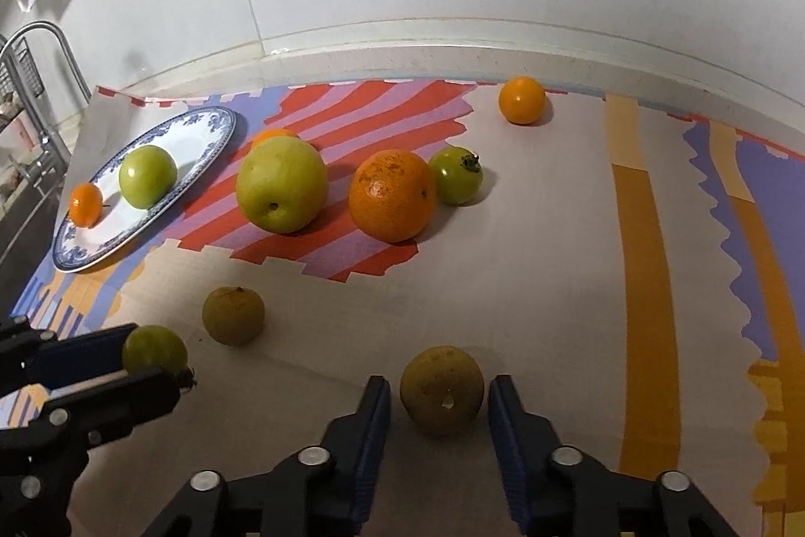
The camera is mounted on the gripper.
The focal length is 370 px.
Query: Who's closer to the camera, the blue-rimmed white plate at (197,136) or the small orange at (391,201)?
Result: the small orange
Query: Give your best guess for how wide the small orange at (391,201) is.
Result: about 1.5 inches
Query: Estimate the distance that separates the green apple at (281,182) and the small orange at (391,201).
Result: about 2.2 inches
Query: Estimate the distance between the camera and the green apple at (281,182).
Result: about 6.2 inches
